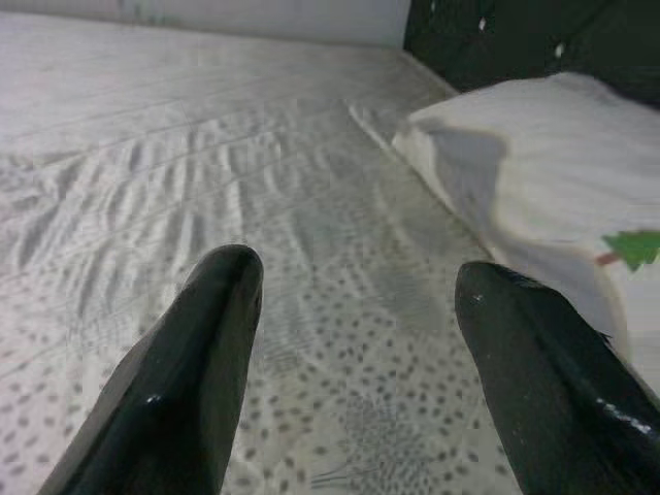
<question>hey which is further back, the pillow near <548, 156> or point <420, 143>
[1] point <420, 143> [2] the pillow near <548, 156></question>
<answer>[1] point <420, 143></answer>
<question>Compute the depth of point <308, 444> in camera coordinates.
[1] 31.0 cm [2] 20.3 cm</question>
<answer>[1] 31.0 cm</answer>
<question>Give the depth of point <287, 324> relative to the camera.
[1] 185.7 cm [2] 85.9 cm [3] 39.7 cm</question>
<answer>[3] 39.7 cm</answer>
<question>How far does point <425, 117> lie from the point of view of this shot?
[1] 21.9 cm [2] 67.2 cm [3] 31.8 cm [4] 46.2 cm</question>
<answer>[2] 67.2 cm</answer>
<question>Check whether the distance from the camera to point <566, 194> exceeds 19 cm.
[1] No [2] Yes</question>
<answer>[2] Yes</answer>
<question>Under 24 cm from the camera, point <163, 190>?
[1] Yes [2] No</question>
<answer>[2] No</answer>
